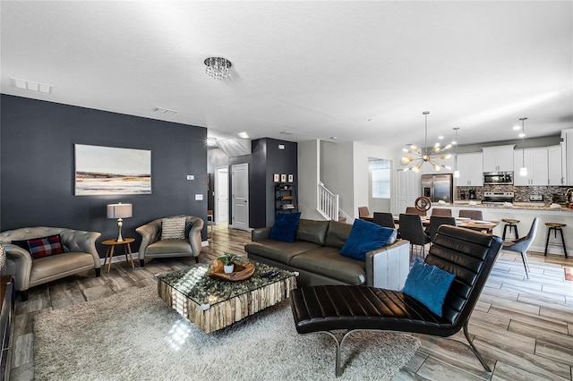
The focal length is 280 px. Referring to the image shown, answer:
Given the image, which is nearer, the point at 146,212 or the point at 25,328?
the point at 25,328

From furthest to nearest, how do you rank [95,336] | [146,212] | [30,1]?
[146,212]
[95,336]
[30,1]

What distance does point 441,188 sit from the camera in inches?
334

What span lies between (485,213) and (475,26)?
16.9 ft

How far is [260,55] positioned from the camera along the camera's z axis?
9.13ft

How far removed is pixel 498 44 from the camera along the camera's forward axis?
8.40ft

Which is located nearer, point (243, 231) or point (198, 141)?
point (198, 141)

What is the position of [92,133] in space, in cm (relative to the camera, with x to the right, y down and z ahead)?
(-326, -96, 466)

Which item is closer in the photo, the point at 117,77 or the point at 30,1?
the point at 30,1

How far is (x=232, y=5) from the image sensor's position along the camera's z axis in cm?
202

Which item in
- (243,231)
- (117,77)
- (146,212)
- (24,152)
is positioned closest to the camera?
(117,77)

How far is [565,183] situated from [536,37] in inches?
203

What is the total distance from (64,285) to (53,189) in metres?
1.59

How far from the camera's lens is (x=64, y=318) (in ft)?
8.89

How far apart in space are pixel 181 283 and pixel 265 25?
2.47m

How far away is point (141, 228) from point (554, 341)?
5232mm

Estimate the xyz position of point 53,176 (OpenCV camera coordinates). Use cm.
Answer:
(-362, -22, 430)

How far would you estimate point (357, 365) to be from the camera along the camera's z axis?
6.56 feet

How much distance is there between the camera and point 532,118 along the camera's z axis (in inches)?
208

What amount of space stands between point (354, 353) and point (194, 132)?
204 inches

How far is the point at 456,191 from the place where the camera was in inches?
336

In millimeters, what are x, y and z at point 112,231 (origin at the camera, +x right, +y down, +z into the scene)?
(-3054, 715, 4859)

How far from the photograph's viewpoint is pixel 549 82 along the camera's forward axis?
11.4ft
